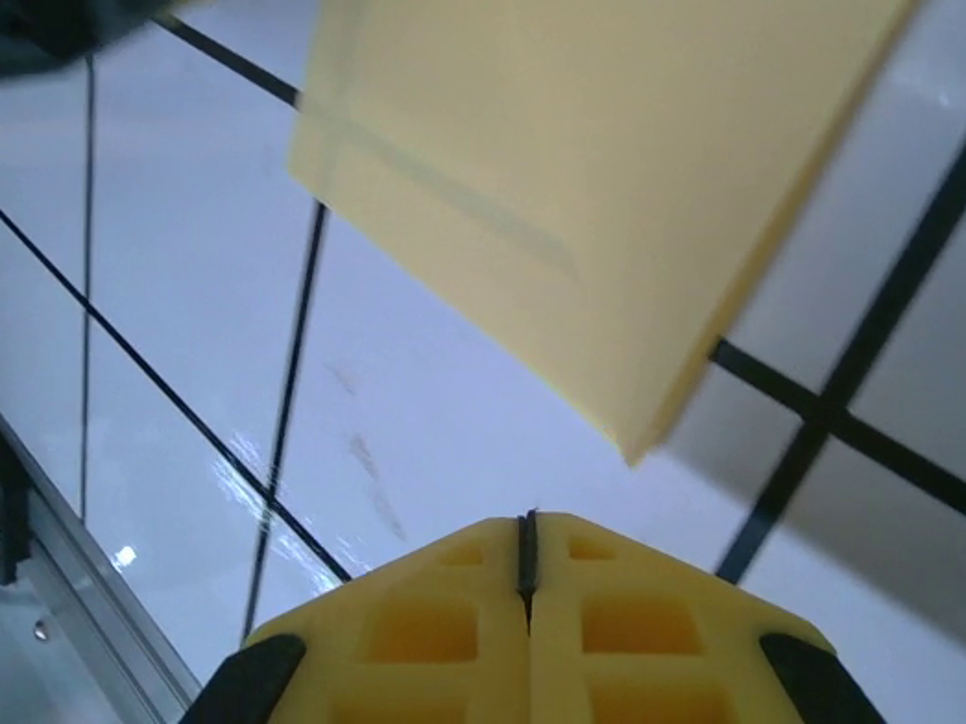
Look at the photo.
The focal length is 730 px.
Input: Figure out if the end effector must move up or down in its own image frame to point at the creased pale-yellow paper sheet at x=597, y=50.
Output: up
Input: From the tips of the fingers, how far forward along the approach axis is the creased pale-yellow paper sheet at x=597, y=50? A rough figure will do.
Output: 4 centimeters
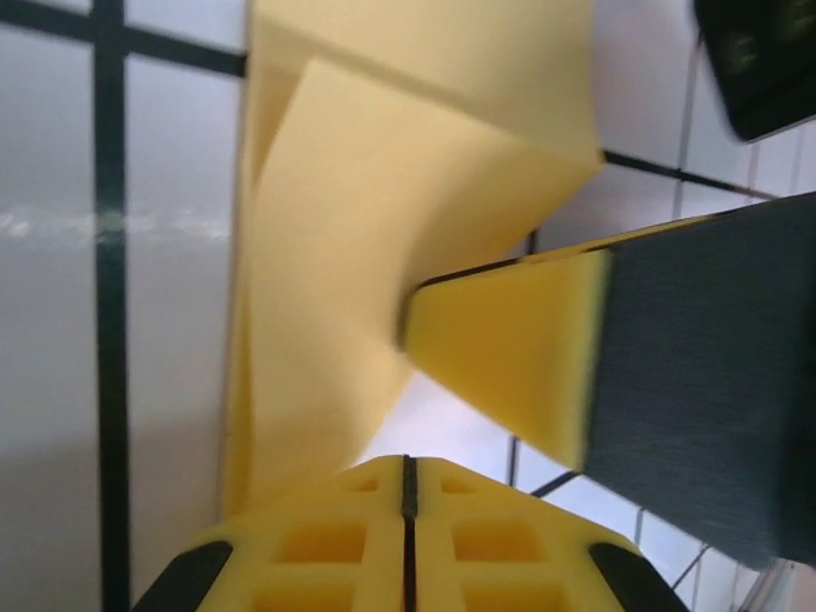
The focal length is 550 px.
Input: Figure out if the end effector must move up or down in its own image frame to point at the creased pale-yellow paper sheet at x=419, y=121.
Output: up
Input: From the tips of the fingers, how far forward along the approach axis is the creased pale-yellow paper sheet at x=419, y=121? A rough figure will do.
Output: 4 centimeters
